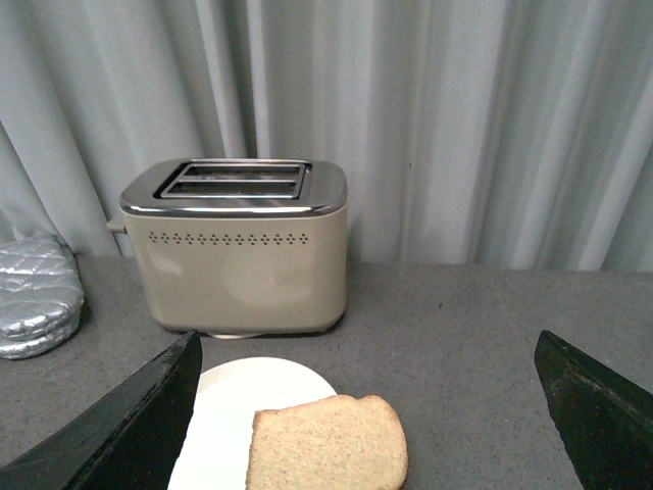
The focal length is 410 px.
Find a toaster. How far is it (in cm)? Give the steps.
Position in the image: (239, 240)
Opposite edges: (133, 246), (346, 249)
Size in pixels = sqrt((346 - 133)^2 + (249 - 246)^2) = 213 px
Real size ≈ 23.8 cm
Depth = focal length * real size / size in pixels = 410 * 23.8 / 213 = 45.8 cm
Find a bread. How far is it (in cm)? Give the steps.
Position in the image: (334, 443)
Opposite edges: (252, 442), (405, 442)
Size in pixels = 405 - 252 = 153 px
Real size ≈ 13.7 cm
Depth = focal length * real size / size in pixels = 410 * 13.7 / 153 = 36.7 cm
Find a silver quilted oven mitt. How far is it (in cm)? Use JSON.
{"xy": [42, 295], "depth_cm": 52.0}
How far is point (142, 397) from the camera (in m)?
0.07
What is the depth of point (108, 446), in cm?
6.4
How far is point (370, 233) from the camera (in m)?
0.66
